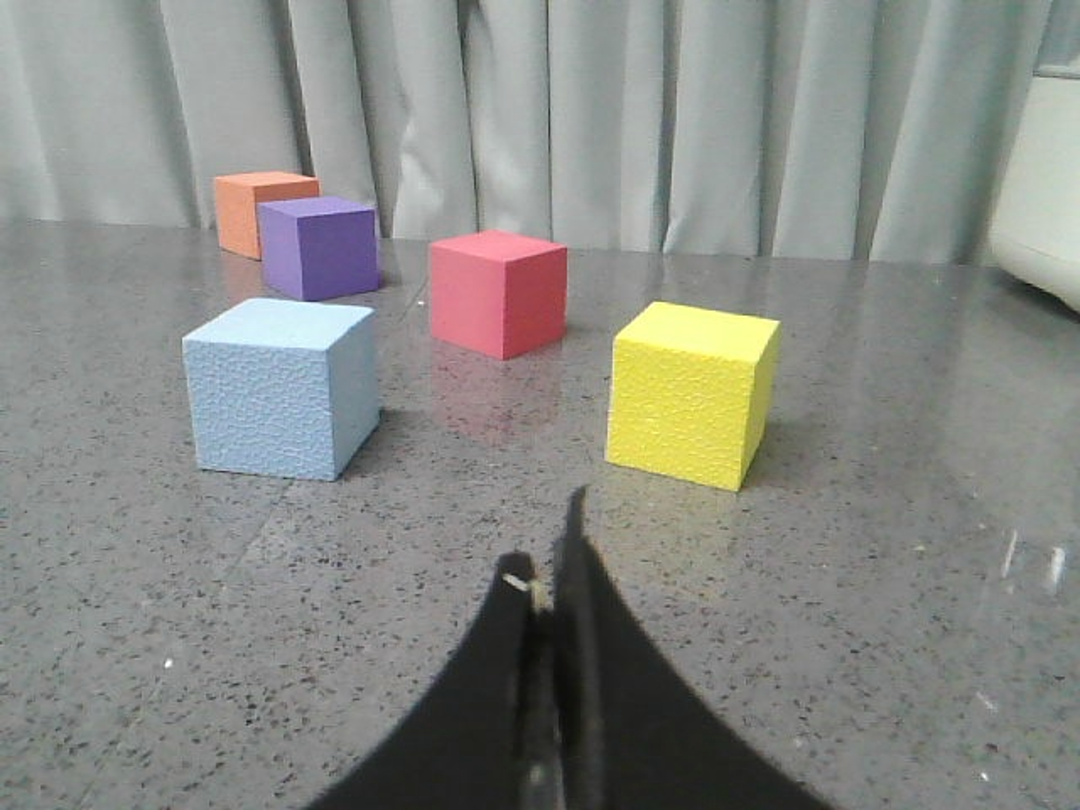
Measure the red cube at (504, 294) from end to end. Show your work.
Actual size ~ 8.3 cm
Edges: (431, 294), (566, 294)
Size in pixels = 566 - 431 = 135 px
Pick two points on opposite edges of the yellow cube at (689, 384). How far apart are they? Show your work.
Actual size ~ 8.1 cm
Edges: (674, 477), (702, 308)
Size in pixels = sqrt((702 - 674)**2 + (477 - 308)**2) = 171 px
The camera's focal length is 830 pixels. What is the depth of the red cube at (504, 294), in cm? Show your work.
Depth = focal length * actual size / size in pixels = 830 * 8.3 / 135 = 51.0 cm
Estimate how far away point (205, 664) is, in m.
0.245
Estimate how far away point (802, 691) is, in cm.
24.4
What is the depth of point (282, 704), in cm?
23.2
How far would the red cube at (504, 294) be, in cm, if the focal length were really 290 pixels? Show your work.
Depth = focal length * actual size / size in pixels = 290 * 8.3 / 135 = 17.8 cm
